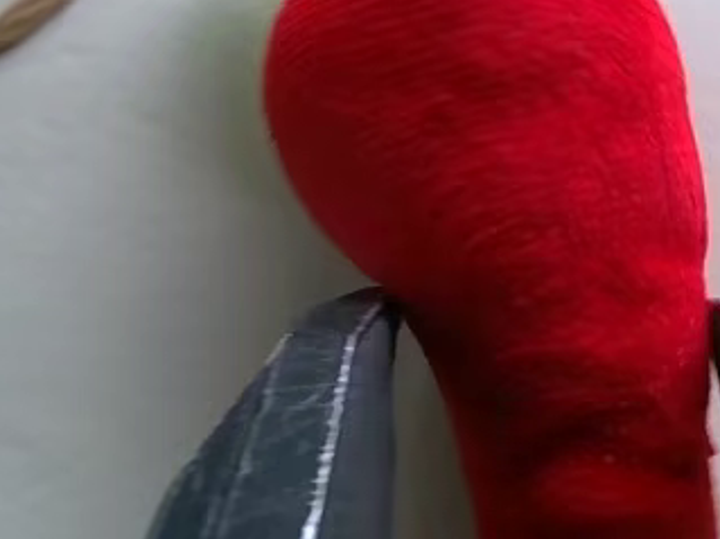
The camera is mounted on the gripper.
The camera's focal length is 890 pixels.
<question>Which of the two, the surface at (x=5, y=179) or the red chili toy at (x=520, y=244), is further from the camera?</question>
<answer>the surface at (x=5, y=179)</answer>
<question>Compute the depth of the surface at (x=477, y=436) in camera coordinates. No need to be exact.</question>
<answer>4 inches</answer>
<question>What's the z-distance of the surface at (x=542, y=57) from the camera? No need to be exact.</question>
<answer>3 inches</answer>
